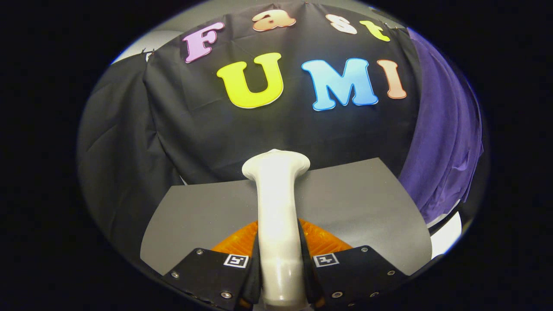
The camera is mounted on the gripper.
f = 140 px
**Question:** Camera distance of the surface at [378, 101] (centimetres)? Reply in plain English.
**Answer:** Its depth is about 54.1 cm.

**Question:** Is the distance from the camera to the grey sheet seen at [358, 194] greater than the distance to the surface at [372, 131]?
**Answer:** no

**Question:** Which is nearer to the camera, would you say: the surface at [268, 124] or the surface at [224, 197]? Reply in plain English.
**Answer:** The surface at [224, 197] is nearer.

